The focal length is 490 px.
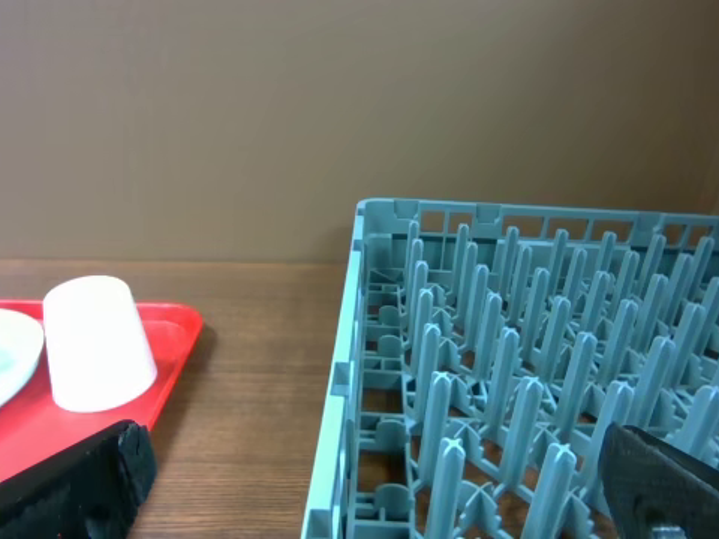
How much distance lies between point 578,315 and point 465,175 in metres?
0.21

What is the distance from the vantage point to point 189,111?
0.55m

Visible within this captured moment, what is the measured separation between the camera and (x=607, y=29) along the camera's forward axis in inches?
20.64

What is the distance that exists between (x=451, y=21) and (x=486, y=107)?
0.10 meters

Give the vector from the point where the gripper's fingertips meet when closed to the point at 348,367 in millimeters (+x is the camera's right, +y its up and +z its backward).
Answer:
(-9, -19, -171)

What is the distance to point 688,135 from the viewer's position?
57.7cm

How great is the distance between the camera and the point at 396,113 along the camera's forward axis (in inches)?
21.85

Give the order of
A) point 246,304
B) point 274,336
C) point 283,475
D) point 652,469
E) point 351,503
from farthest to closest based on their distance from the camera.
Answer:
1. point 246,304
2. point 274,336
3. point 283,475
4. point 351,503
5. point 652,469

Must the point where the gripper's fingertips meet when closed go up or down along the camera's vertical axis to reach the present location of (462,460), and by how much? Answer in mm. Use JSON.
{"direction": "down", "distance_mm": 56}

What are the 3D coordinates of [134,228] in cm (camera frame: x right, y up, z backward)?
(-27.5, 5.0, -60.3)

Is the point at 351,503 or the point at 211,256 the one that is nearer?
the point at 351,503

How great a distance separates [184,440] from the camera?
0.35m

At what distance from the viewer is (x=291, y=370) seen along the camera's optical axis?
0.42 meters

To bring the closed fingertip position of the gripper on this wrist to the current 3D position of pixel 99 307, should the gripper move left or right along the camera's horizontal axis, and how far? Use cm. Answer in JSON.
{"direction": "left", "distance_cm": 18.7}

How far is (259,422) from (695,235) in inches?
20.56

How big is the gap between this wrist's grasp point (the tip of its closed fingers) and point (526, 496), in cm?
25.2

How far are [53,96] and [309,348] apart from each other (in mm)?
396

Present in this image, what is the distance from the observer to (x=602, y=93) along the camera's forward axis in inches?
21.76

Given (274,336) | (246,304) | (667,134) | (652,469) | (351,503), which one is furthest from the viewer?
(667,134)

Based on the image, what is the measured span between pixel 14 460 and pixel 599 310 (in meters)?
0.47

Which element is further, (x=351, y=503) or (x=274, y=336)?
(x=274, y=336)

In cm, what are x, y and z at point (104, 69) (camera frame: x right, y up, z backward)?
(-27.3, 21.4, -52.6)

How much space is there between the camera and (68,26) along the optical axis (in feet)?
1.67

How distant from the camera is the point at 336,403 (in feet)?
0.78

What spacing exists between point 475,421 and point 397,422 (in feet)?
0.20

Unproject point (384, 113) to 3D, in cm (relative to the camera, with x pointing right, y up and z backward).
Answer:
(2.9, 17.9, -55.4)

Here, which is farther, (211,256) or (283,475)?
(211,256)
